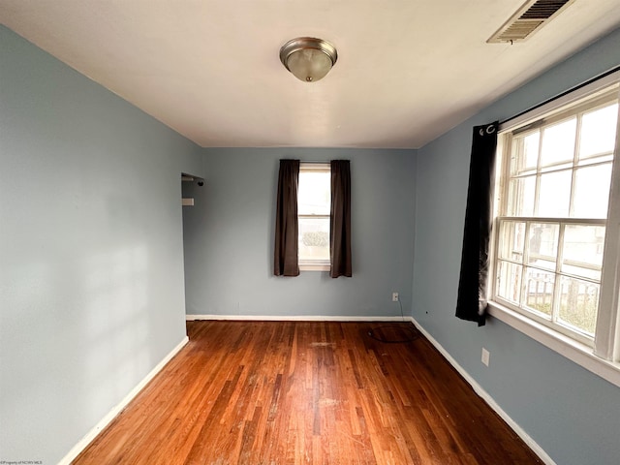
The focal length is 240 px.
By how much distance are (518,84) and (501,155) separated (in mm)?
473

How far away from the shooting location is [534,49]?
130 centimetres

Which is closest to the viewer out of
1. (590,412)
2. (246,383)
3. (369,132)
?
(590,412)

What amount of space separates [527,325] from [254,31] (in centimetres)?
235

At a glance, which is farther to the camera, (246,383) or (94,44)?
(246,383)

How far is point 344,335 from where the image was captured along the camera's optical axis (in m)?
3.07

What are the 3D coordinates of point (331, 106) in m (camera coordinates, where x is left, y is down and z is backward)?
(-0.18, -1.04, -2.01)

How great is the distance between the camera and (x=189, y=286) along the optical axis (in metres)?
3.49

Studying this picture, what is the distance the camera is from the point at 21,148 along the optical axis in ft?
4.02

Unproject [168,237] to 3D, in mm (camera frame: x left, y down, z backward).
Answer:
(1475, 55, -2543)

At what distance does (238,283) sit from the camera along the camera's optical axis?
346 centimetres

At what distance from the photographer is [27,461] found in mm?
1267

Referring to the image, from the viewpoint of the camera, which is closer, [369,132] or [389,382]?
[389,382]

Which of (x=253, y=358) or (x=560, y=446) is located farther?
(x=253, y=358)

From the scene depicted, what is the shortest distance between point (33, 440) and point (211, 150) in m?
3.03

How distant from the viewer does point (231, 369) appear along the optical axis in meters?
2.40

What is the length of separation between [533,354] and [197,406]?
8.01 feet

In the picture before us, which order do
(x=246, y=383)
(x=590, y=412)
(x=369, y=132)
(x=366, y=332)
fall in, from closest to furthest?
(x=590, y=412)
(x=246, y=383)
(x=369, y=132)
(x=366, y=332)

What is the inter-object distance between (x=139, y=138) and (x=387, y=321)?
3.59 metres

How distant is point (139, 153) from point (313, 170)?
2.01 meters

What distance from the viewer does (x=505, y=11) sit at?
1.05m

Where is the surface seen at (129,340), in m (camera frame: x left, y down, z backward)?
(1.48, 0.89, -2.01)

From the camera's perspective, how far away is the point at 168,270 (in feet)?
8.36
